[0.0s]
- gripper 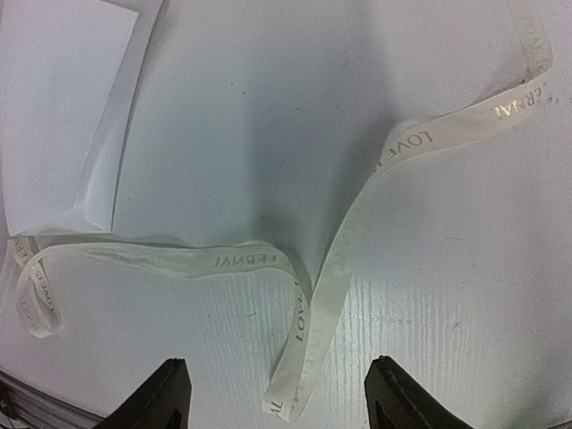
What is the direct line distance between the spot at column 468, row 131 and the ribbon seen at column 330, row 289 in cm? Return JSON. {"result_cm": 15}
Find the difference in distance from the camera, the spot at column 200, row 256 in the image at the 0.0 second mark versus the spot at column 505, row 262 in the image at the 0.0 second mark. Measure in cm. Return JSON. {"result_cm": 5}
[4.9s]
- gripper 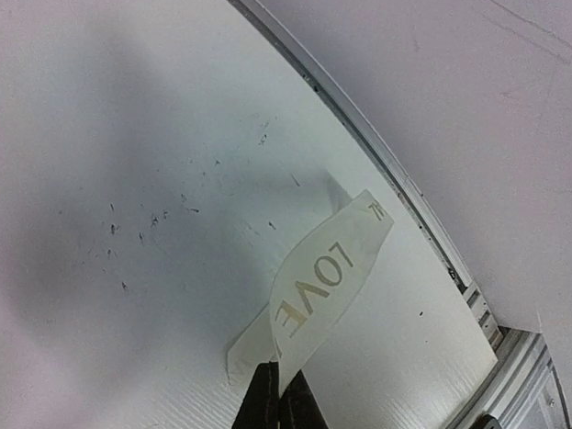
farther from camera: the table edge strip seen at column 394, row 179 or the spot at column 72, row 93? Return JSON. {"result": "table edge strip seen at column 394, row 179"}
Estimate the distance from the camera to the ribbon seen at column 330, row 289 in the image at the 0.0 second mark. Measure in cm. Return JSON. {"result_cm": 21}
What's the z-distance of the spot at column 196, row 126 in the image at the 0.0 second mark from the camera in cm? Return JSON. {"result_cm": 23}
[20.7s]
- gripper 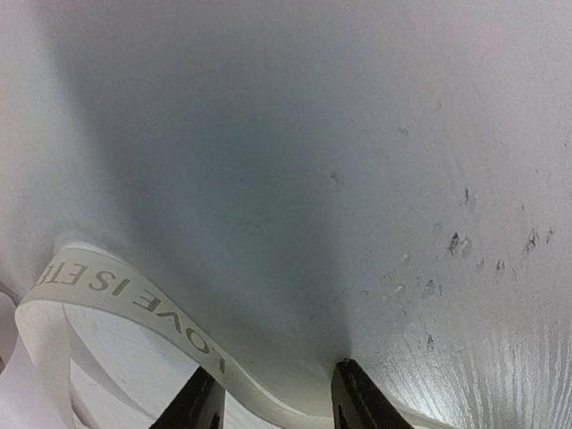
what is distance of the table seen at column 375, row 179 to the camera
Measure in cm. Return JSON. {"result_cm": 7}
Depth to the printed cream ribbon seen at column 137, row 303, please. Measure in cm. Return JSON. {"result_cm": 9}
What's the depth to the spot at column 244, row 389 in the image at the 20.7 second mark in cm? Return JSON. {"result_cm": 10}
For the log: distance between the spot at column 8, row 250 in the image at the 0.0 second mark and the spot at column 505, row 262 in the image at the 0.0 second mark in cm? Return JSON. {"result_cm": 53}
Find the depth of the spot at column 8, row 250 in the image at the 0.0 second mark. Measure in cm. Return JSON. {"result_cm": 30}
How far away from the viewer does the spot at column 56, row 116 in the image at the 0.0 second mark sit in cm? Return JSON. {"result_cm": 20}
